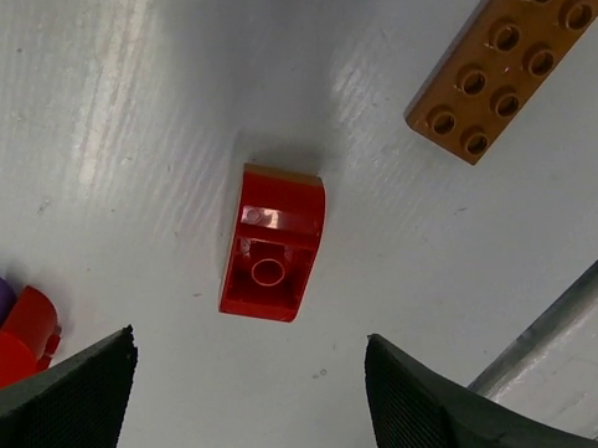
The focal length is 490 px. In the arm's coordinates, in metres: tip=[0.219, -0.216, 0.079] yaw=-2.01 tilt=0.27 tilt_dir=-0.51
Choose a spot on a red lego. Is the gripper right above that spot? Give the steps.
Red lego: at (277, 235)
Where the gripper would land: (250, 257)
Error right in the image ≈ 0.010 m
Error up in the image ≈ 0.011 m
Image right, in the arm's axes = (cos(yaw), sin(yaw)) = (cos(-2.01), sin(-2.01)) = (-0.425, -0.905)
Image up, in the arm's axes = (-sin(yaw), cos(yaw)) = (0.905, -0.425)
Move = error right × image right + error up × image up = 0.010 × (-0.425, -0.905) + 0.011 × (0.905, -0.425) = (0.006, -0.014) m
Goal = tip + move = (0.219, -0.216) + (0.006, -0.014) = (0.225, -0.230) m
Distance to move = √(0.006² + (-0.014)²) = 0.015 m
Lined up (within 0.02 m)? 0.015 < 0.02, so yes
